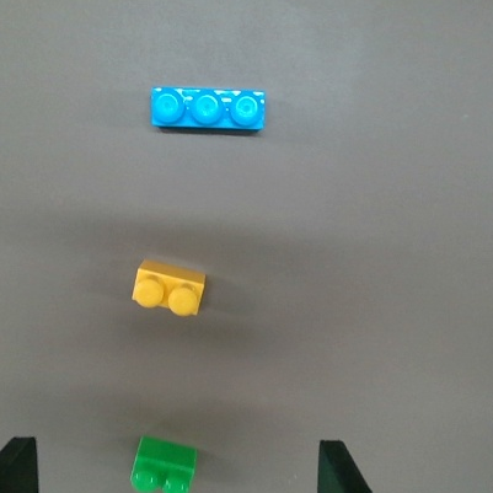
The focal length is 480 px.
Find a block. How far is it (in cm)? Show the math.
Location: (177, 107)
Opposite edges: (152, 106), (265, 111)
Size in the image = √((265 − 152)² + (111 − 106)²) = 113 px
Real size ≈ 9.2 cm
Distance from the camera = focal length × real size ÷ size in the image = 480 × 9.2 ÷ 113 = 39.1 cm
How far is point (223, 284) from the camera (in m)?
0.47
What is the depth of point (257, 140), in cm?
43.7
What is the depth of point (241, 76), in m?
0.42
